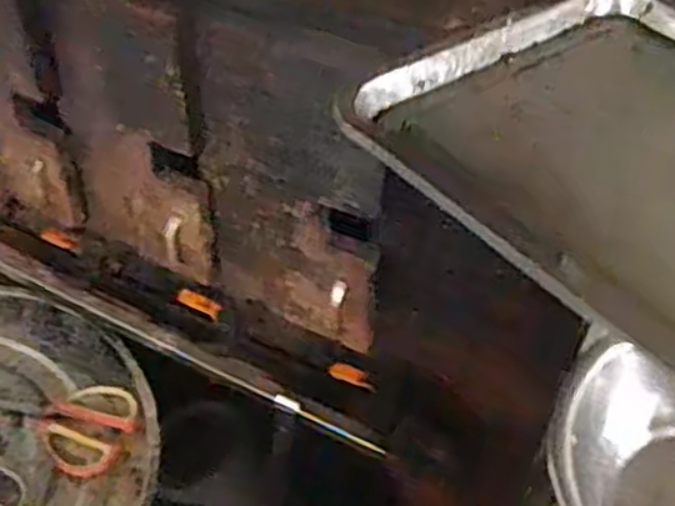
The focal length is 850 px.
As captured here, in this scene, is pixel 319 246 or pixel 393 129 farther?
pixel 319 246

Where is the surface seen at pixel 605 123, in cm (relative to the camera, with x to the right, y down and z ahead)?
(16.6, -8.2, 53.1)

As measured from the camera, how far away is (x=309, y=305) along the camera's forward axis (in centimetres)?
91.7

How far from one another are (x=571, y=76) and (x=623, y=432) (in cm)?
28.8

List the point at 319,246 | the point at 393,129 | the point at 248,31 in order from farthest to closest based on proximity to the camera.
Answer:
the point at 319,246
the point at 248,31
the point at 393,129

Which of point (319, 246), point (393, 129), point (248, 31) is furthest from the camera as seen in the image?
point (319, 246)

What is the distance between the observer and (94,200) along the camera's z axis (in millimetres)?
1011

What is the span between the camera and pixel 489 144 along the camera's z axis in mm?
504

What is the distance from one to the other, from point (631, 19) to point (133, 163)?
52.1 centimetres

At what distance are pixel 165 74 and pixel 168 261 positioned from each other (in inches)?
9.24

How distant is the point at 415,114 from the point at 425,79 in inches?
1.20

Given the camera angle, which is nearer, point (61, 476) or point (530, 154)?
point (530, 154)

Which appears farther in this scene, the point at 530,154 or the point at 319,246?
the point at 319,246

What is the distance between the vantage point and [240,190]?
0.880 meters

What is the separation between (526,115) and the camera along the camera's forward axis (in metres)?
0.527

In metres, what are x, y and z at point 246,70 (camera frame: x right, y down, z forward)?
(-0.085, -0.172, 0.783)

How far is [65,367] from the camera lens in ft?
3.158

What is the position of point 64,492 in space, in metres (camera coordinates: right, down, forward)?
(-0.282, 0.246, 0.885)

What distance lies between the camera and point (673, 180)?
50.3 centimetres

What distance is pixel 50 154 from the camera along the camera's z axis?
973 mm

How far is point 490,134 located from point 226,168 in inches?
16.16

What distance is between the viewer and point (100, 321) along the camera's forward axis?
1006 millimetres

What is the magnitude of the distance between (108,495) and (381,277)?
355 mm
